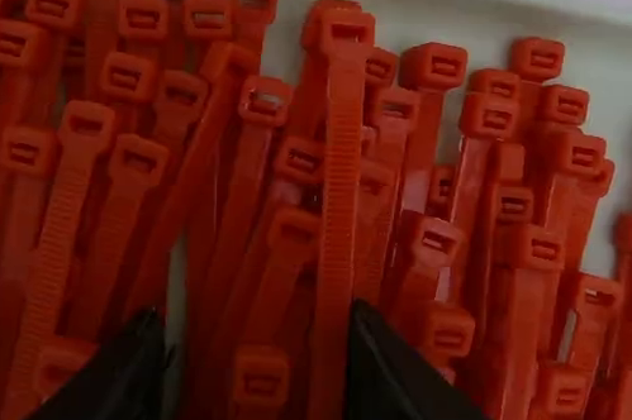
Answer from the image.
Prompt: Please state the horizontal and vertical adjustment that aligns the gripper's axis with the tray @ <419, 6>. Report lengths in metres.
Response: 0.03 metres right, 0.05 metres up.

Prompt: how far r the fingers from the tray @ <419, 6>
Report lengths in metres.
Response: 0.07 metres.

